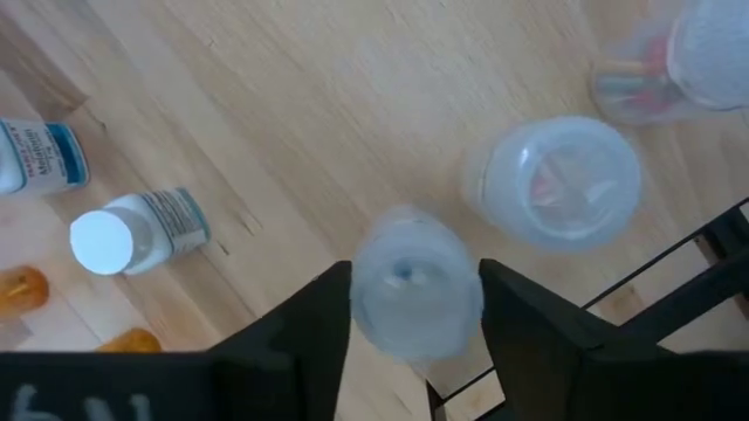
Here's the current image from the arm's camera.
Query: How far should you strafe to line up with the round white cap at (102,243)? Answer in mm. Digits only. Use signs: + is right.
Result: -174
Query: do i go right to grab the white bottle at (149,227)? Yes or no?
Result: no
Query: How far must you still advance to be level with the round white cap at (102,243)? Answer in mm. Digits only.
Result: 104
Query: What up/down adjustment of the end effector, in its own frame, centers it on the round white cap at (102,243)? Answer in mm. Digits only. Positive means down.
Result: 39
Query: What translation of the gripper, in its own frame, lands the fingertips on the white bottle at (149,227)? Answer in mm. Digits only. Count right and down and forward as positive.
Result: -155, 35, 121
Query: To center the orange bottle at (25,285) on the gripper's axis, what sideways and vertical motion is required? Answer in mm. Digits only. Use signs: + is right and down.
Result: -292, 102
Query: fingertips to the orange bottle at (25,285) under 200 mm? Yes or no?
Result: no
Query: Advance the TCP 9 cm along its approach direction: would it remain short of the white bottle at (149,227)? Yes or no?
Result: yes
